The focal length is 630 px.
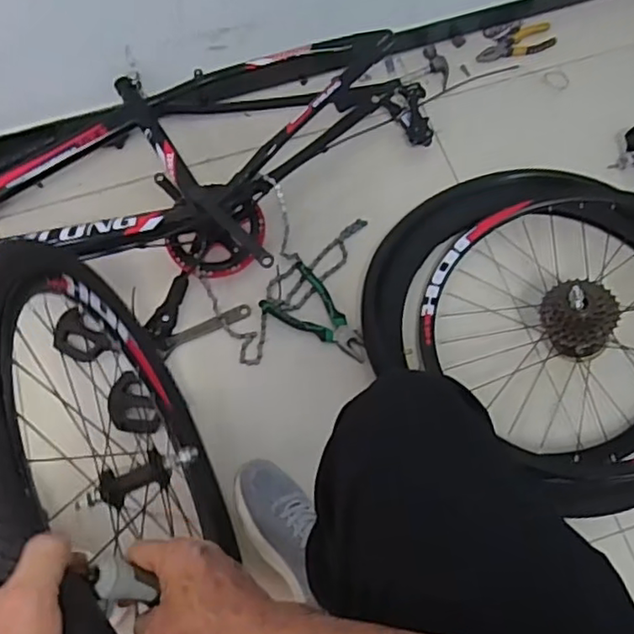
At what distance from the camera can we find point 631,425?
0.86 metres

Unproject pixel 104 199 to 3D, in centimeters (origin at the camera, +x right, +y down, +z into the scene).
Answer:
(-38.2, -21.1, 113.5)

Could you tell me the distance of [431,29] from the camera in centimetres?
116.3

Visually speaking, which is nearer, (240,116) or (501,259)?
(501,259)

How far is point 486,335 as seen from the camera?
0.95 meters

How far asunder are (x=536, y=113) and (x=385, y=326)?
494mm

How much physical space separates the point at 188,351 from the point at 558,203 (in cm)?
62.3

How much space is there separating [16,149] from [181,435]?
60.4 centimetres

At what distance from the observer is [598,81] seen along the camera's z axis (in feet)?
3.61

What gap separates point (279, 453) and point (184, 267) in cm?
33.5

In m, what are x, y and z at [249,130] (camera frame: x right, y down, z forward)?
(-0.122, -0.336, 1.136)

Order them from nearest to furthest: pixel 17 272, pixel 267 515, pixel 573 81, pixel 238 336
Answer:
pixel 17 272 < pixel 267 515 < pixel 238 336 < pixel 573 81

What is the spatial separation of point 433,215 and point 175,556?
0.72 metres

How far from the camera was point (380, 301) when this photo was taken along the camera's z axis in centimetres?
97.3

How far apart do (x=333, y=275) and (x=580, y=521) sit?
0.52 m

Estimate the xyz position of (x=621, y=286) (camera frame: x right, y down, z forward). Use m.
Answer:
(0.443, -0.045, 0.917)

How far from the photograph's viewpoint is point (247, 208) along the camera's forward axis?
1.02 metres

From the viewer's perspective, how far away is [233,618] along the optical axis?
40.4cm

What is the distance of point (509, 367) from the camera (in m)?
0.91

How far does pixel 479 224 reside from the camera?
3.310 ft

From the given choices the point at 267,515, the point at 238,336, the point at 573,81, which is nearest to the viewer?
the point at 267,515

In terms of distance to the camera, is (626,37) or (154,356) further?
(626,37)

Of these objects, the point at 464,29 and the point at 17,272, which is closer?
the point at 17,272
